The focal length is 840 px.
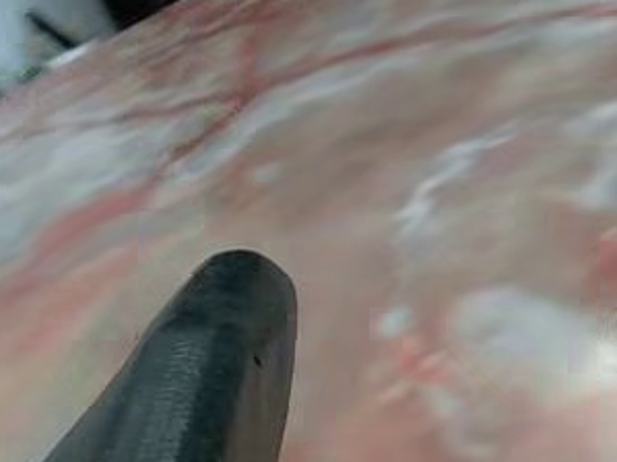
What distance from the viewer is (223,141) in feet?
1.447

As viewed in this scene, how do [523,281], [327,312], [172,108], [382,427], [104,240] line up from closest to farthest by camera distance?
[382,427]
[523,281]
[327,312]
[104,240]
[172,108]

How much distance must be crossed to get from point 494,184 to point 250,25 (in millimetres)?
375

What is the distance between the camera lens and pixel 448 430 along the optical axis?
8.08 inches

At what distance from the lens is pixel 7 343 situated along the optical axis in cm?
34.4

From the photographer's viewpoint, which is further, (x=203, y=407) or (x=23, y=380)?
(x=23, y=380)

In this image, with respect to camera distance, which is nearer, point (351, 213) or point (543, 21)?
point (351, 213)

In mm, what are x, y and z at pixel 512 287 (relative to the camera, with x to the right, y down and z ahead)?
(60, 17, 241)

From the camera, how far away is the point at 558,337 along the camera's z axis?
0.710ft

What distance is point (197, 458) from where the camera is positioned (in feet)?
0.210

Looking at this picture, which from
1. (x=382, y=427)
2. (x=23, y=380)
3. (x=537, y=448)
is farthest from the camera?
(x=23, y=380)

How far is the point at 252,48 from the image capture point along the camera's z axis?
570 millimetres

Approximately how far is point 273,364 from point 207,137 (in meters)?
0.376

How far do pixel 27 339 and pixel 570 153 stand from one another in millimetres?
220

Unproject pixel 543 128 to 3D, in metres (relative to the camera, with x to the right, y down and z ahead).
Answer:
(0.091, -0.039, 0.316)

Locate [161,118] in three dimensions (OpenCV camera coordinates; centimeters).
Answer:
(-8.6, -6.7, 51.8)

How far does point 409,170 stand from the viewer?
1.087 ft

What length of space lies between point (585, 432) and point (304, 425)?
7.7 cm

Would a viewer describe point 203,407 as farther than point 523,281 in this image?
No

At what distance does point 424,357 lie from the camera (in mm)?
232

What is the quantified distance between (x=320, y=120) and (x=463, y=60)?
0.076 metres

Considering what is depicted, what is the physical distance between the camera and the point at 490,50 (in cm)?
40.6

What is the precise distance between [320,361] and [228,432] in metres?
0.183
